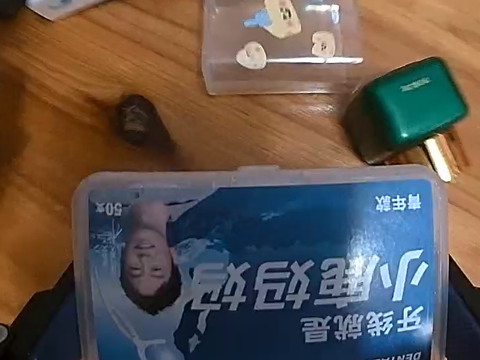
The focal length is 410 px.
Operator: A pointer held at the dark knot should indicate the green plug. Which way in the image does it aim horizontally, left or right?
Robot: right
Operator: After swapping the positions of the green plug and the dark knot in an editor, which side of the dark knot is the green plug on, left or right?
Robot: left
